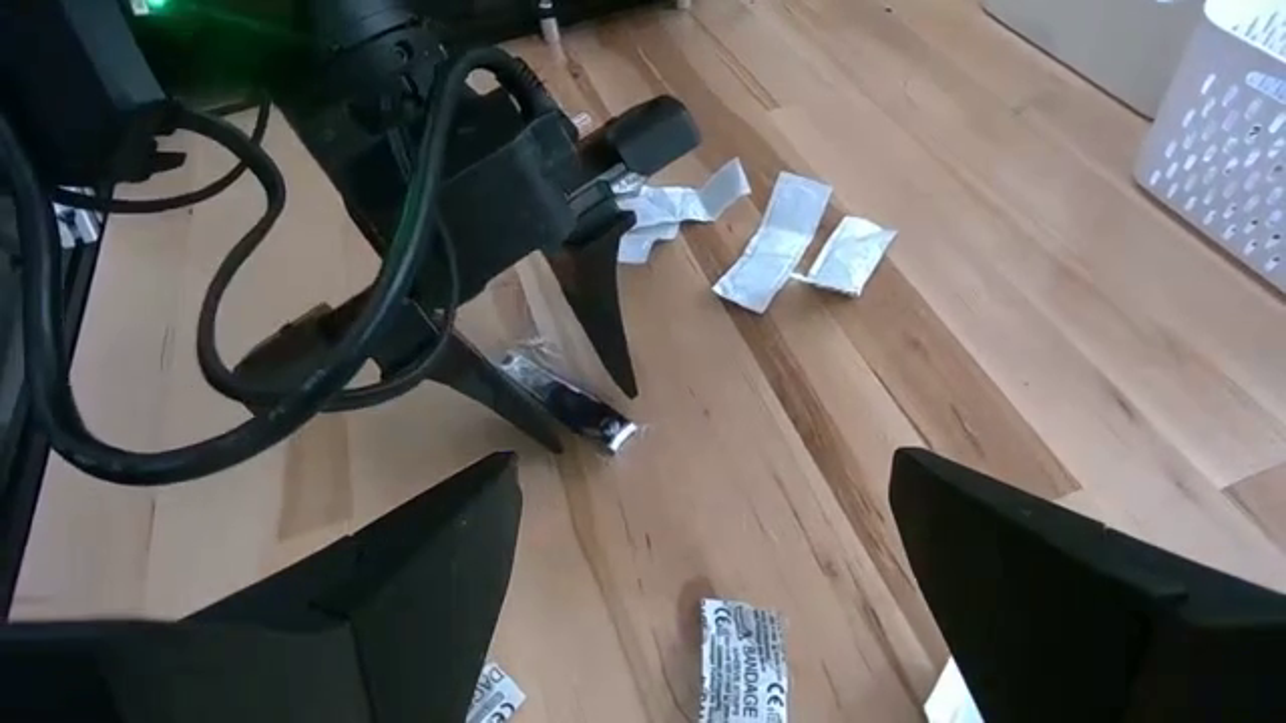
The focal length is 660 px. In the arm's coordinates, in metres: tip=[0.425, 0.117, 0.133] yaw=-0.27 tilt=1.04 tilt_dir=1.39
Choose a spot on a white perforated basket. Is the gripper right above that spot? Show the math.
White perforated basket: at (1212, 159)
Where the gripper would land: (749, 670)
Offset right in the image: about 0.226 m
Offset up in the image: about 0.202 m
Image right, in the arm's axes = (cos(yaw), sin(yaw)) = (cos(-0.27), sin(-0.27)) = (0.964, -0.267)
Image up, in the arm's axes = (-sin(yaw), cos(yaw)) = (0.267, 0.964)
Move = offset right * image right + offset up * image up = 0.226 * (0.964, -0.267) + 0.202 * (0.267, 0.964) = (0.272, 0.134) m
New position = tip + move = (0.425, 0.117) + (0.272, 0.134) = (0.697, 0.251) m
Length of the move = sqrt(0.272^2 + 0.134^2) = 0.303 m
Lined up (within 0.02 m)? 0.303 >= 0.02, so no
